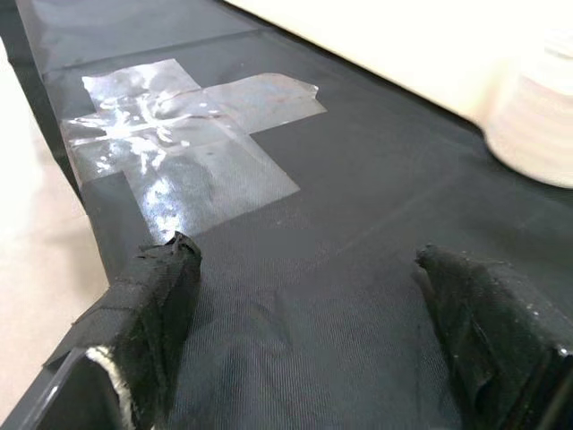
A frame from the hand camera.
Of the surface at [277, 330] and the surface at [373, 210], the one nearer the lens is the surface at [277, 330].
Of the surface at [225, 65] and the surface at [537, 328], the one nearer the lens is the surface at [537, 328].
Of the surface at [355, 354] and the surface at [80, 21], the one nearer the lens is the surface at [355, 354].
